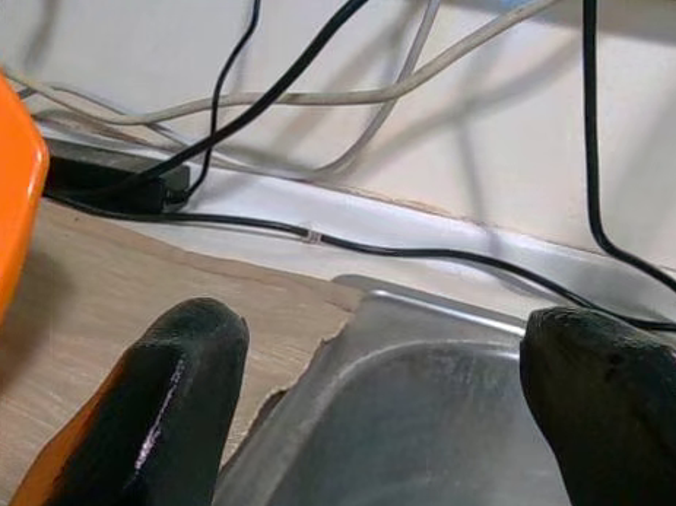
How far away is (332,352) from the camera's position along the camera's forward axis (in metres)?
0.272

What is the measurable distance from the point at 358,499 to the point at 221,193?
0.815ft

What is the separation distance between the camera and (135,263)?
330 mm

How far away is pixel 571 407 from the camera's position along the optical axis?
85 millimetres

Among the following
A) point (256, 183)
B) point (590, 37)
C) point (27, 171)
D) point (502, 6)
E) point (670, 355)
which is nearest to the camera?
point (670, 355)

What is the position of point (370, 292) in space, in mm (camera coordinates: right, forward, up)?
(19, 353, -24)

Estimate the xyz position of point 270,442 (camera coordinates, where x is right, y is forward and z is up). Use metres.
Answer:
(-0.024, 0.203, -0.067)

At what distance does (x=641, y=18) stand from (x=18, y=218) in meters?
0.367

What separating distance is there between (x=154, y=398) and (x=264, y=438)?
0.144 metres

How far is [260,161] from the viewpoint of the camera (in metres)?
0.452

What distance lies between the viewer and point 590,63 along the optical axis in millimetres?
299

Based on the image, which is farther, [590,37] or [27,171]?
[590,37]

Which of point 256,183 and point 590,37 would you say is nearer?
point 590,37

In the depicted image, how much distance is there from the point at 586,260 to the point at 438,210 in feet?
0.354

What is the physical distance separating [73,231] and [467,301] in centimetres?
25.0

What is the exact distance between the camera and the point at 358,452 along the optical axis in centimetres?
28.5

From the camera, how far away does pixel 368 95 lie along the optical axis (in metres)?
0.348

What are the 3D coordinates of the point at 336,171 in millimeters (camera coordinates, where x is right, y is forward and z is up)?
(-1, 441, 61)

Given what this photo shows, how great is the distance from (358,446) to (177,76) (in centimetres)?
31.4

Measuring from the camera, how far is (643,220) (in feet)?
1.312

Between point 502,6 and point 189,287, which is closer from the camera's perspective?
point 189,287

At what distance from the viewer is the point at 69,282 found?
0.296 m

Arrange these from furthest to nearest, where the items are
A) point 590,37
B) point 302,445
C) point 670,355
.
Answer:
point 590,37, point 302,445, point 670,355
